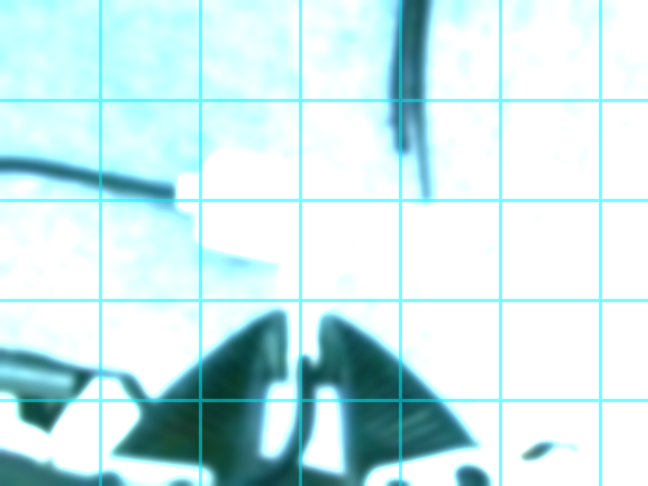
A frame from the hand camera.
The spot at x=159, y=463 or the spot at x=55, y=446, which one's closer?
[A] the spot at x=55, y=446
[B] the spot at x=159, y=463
[B]
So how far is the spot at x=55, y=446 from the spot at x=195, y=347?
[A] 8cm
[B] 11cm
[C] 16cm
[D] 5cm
[A]
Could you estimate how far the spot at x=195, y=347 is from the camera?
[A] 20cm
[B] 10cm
[A]
